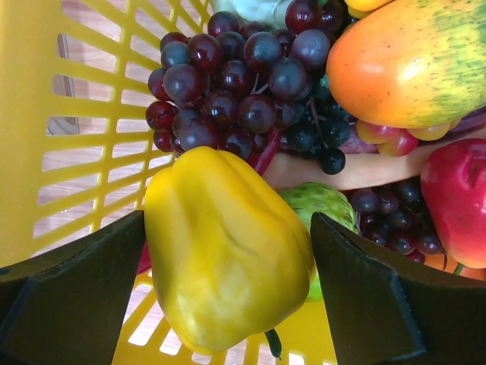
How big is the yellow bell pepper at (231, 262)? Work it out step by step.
Actual size ≈ 7.9 cm
Edges: (196, 148), (254, 333)
Apparent size = sqrt((254 - 196)^2 + (333 - 148)^2) = 194 px
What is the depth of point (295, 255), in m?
0.12
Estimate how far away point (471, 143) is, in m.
0.17
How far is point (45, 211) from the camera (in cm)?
13.5
